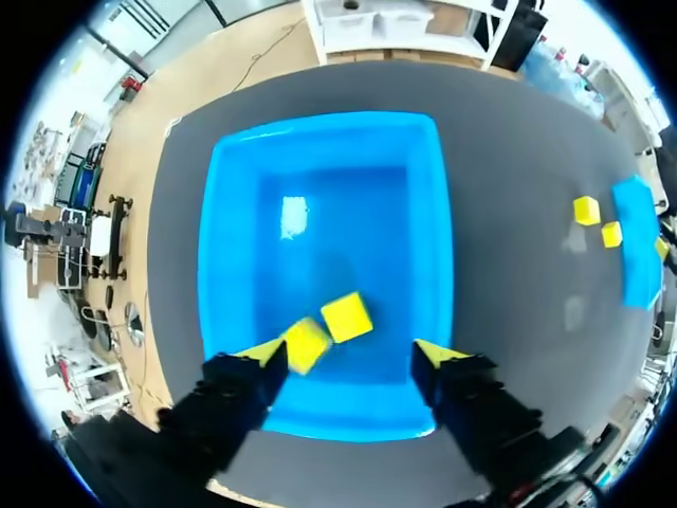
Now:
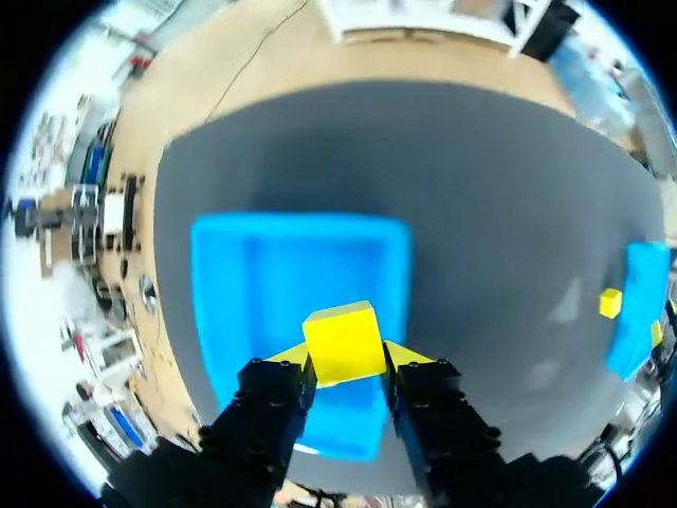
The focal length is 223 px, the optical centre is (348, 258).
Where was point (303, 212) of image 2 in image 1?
hidden
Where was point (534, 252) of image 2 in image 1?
[533, 182]
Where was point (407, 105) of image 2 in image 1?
[405, 78]
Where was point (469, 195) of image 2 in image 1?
[467, 136]
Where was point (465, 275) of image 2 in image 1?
[482, 199]
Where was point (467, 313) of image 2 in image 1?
[493, 237]
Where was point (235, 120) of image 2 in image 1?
[251, 94]
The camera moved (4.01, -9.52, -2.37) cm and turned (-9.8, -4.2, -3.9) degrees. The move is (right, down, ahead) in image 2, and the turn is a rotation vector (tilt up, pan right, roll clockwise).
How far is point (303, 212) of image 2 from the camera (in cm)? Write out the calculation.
Match in image 1: hidden, so can't triangulate
Estimated depth ≈ 20.7 cm
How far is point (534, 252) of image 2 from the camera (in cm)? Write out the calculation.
Match in image 1: (533, 182)
Lens distortion: too large to triangulate
Estimated depth ≈ 17.3 cm
